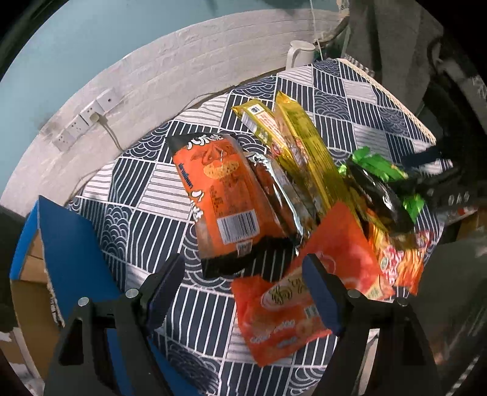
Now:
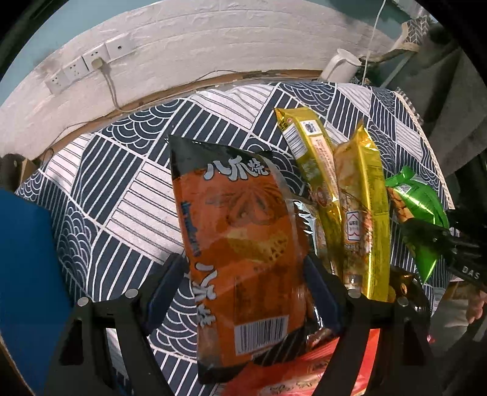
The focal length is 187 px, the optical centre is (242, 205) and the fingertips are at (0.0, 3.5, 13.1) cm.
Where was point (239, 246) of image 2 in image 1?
[210, 173]
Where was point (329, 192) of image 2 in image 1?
[278, 142]
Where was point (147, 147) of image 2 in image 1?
[156, 155]
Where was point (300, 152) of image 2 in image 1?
[254, 127]
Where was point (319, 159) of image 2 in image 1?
[265, 125]
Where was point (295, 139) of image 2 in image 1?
[248, 121]
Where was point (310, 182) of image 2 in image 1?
[267, 144]
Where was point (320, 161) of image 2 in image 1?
[266, 126]
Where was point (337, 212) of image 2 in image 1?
[288, 153]
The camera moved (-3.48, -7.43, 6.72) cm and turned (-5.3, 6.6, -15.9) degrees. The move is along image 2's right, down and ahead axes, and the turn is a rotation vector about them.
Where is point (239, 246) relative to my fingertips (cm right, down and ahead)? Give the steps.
Match in image 1: (210, 173)
Lens distortion: small
Corrected for the turn = (210, 173) rotated by (5.3, -6.6, 15.9) degrees = (200, 143)
Parallax in y = 143 - 246 = -103 px
Pixels from centre = 143 - 205 = -62 px
Depth = (focal length · move down - pixels from centre · move ahead) / parallax = (187 · (-7.43) - (-62) · 6.72) / (-103) = (-1389.41 - (-416.64)) / (-103) = -972.77 / (-103) = 9.4 cm
Right of the camera = (x - centre x) · depth / focal length = (239 - 242) · 9.4 / 187 = -0.2 cm
Down from the camera = (y - centre y) · depth / focal length = (246 - 205) · 9.4 / 187 = 2.1 cm
Offset = (right, down, depth) - fingertips = (-0.2, 2.1, 9.4) - (0.0, 3.5, 13.1) = (-0.2, -1.4, -3.7) cm
Between the fingers? no
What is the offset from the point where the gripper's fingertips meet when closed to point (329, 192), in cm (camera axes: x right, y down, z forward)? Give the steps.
Match in image 1: (278, 142)
Lens distortion: small
Corrected for the turn = (278, 142) rotated by (5.3, -6.6, 15.9) degrees = (276, 133)
Parallax in y = 133 - 192 = -59 px
Pixels from centre = 133 - 205 = -72 px
Depth = (focal length · move down - pixels from centre · move ahead) / parallax = (187 · (-7.43) - (-72) · 6.72) / (-59) = (-1389.41 - (-483.84)) / (-59) = -905.57 / (-59) = 15.3 cm
Right of the camera ≈ 7.7 cm
Down from the camera ≈ -1.2 cm
Offset = (right, down, depth) - fingertips = (7.7, -1.2, 15.3) - (0.0, 3.5, 13.1) = (7.7, -4.7, 2.2) cm
Between the fingers? no
